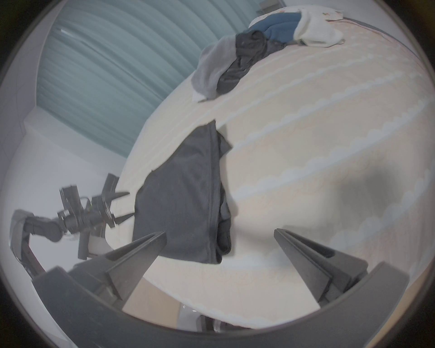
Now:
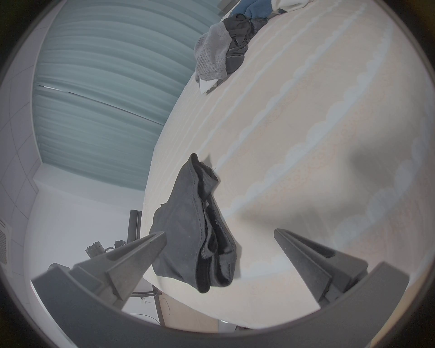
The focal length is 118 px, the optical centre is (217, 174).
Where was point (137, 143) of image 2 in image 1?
[132, 110]
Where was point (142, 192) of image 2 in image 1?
[124, 158]
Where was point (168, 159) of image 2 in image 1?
[152, 145]
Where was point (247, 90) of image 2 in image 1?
[216, 126]
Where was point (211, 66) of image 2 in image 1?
[203, 84]
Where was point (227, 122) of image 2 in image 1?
hidden
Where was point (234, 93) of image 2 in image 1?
[209, 121]
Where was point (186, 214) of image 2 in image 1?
[147, 205]
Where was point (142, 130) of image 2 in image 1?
[140, 98]
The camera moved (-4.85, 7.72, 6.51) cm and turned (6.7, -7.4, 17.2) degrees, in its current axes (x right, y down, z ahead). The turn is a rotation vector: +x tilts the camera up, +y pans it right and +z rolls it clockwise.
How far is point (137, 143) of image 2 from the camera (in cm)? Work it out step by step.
Match in image 1: (132, 110)
Lens distortion: too large to triangulate
Depth by eye ≈ 151.1 cm
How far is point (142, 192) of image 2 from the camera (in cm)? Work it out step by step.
Match in image 1: (124, 158)
Lens distortion: too large to triangulate
Depth by eye ≈ 228.1 cm
